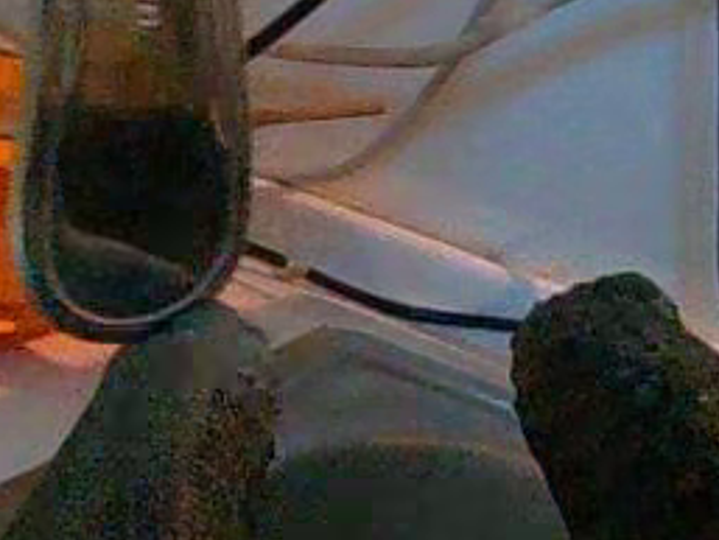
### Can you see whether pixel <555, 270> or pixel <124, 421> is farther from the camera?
pixel <555, 270>

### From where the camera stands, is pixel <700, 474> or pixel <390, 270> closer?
pixel <700, 474>

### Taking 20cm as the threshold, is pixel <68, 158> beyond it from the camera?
no

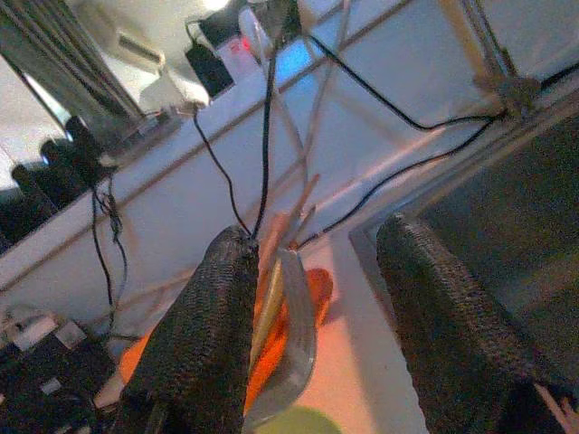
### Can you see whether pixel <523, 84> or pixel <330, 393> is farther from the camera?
pixel <523, 84>

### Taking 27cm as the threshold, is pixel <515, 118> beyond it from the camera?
yes

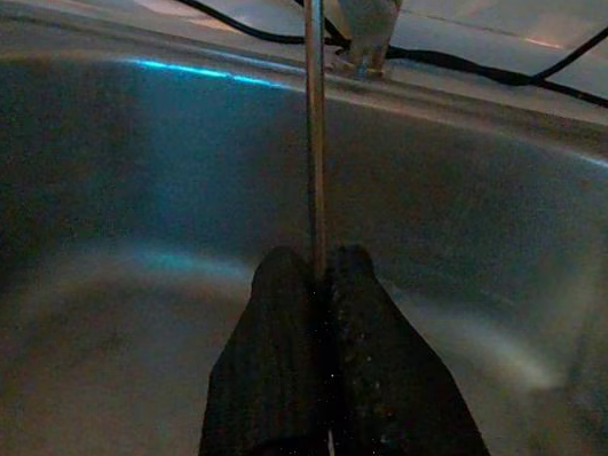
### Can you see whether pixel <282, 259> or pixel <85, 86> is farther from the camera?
pixel <85, 86>

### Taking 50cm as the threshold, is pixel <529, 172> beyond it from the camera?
no

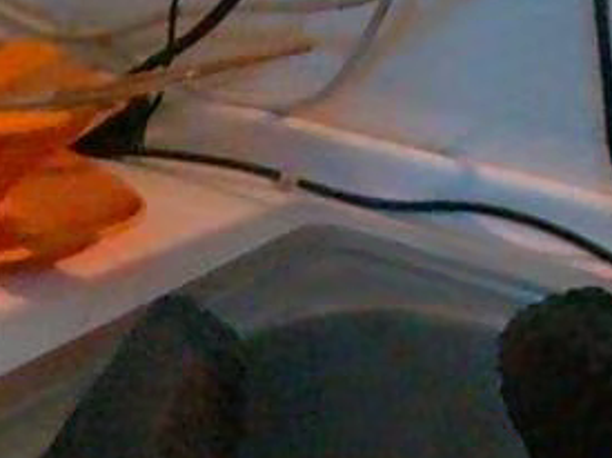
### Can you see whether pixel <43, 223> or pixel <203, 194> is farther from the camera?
pixel <203, 194>

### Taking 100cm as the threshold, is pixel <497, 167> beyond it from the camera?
no

